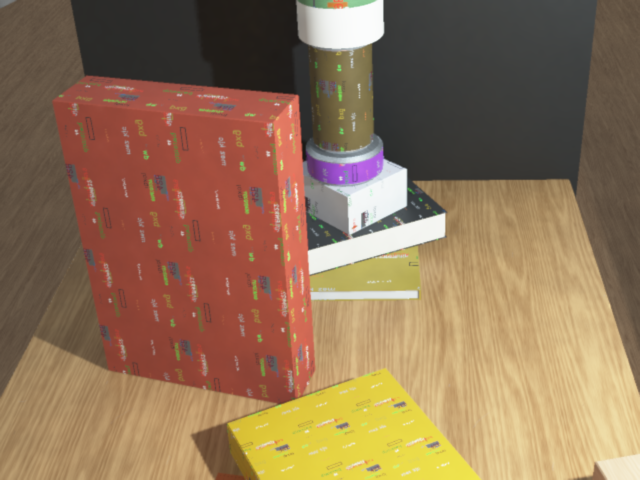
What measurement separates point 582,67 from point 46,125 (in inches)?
84.61

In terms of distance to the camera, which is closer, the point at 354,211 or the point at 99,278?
the point at 99,278

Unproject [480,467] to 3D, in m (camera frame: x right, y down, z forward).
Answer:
(0.135, 0.192, 0.802)

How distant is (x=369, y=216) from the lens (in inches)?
41.35

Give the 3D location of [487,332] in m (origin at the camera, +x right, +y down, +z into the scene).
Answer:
(0.168, 0.093, 0.958)

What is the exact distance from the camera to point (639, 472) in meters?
0.707

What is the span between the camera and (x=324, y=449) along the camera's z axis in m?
0.781

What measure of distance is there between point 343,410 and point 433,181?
48.6cm

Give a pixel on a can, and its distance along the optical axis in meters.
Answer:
[341,98], 0.985 meters

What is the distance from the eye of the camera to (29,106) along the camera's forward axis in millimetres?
3077

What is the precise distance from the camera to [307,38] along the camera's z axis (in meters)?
0.962

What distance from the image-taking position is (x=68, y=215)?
245.7 centimetres

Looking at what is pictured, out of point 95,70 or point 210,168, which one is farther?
point 95,70

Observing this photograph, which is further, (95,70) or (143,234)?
(95,70)

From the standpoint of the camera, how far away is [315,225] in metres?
1.061

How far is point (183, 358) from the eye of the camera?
0.891 m

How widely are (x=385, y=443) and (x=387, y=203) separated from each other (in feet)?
1.145

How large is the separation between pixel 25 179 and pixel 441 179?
171.4 centimetres
